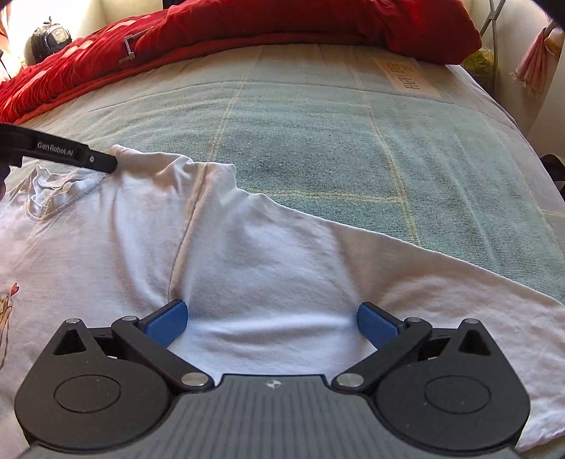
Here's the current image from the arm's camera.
The vector from the spot at (62, 309) to the bed at (317, 134) has a length of twenty-six centimetres.
Along the viewing axis, the spot at (164, 108) lies beyond the spot at (62, 309) by fifteen centimetres.
The camera sees the bed at (317, 134) at a depth of twenty-three centimetres.
The spot at (255, 126) and the spot at (105, 155) are fifteen centimetres apart.
